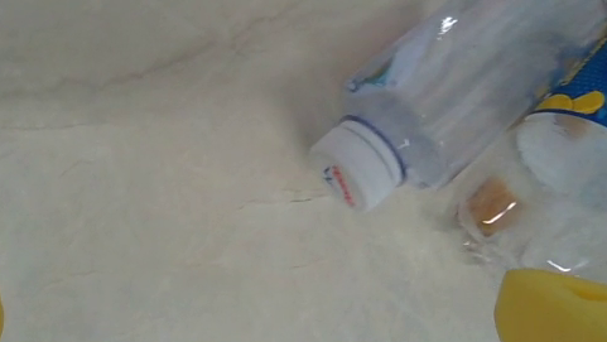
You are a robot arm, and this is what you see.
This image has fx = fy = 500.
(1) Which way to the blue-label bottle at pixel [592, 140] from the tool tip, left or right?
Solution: That's right.
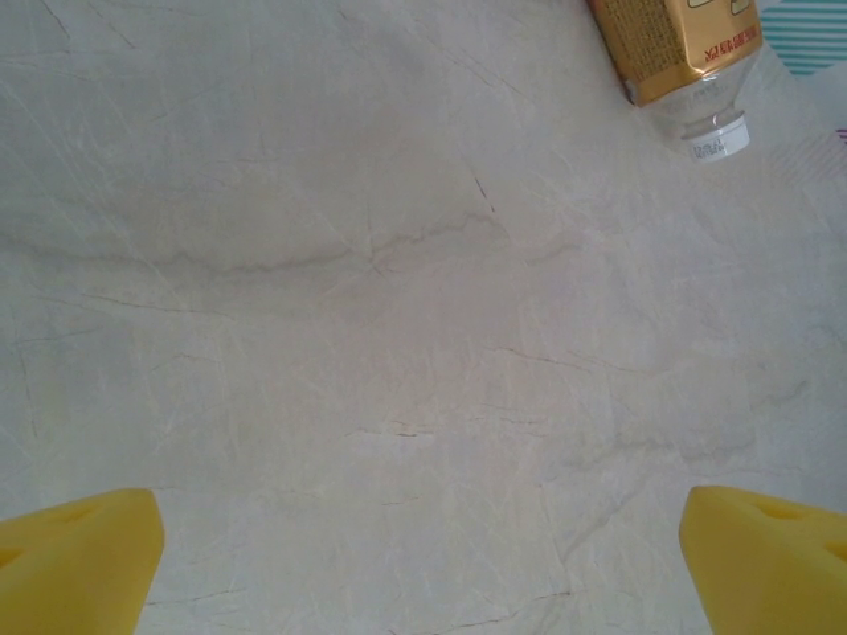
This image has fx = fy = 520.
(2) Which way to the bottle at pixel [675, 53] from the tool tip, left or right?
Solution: That's right.
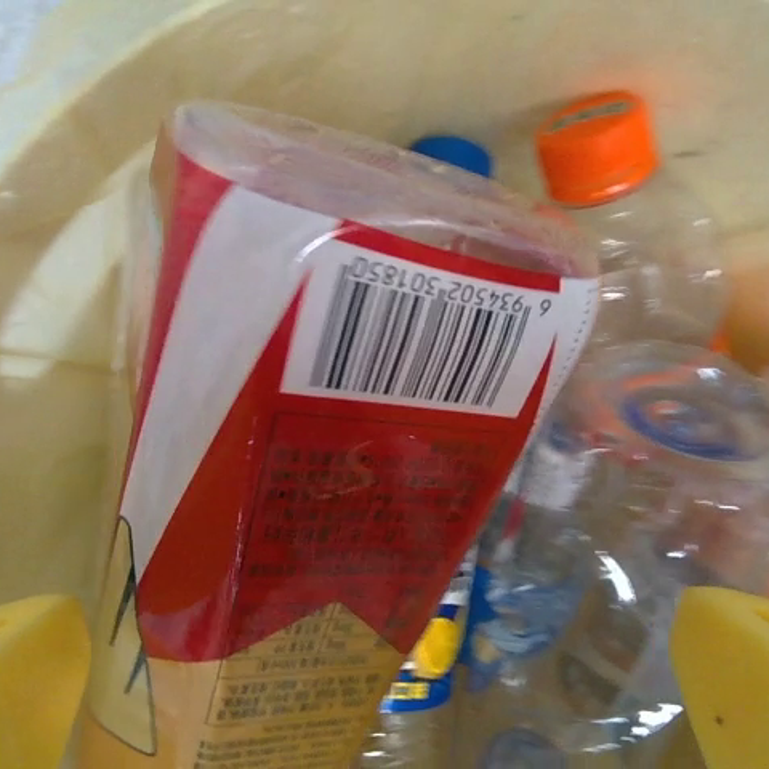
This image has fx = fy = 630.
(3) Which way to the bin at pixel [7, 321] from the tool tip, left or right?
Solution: That's left.
